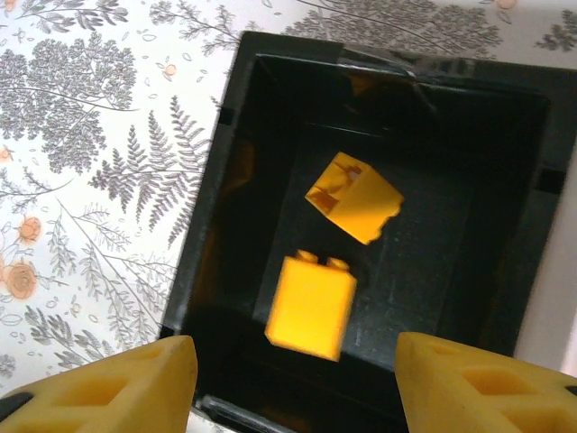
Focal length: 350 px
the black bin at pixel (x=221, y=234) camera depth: 5.8 in
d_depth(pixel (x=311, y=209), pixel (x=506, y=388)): 5.2 in
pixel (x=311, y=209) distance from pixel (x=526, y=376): 5.7 in
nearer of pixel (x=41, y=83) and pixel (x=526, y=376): pixel (x=526, y=376)
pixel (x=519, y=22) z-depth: 7.1 in
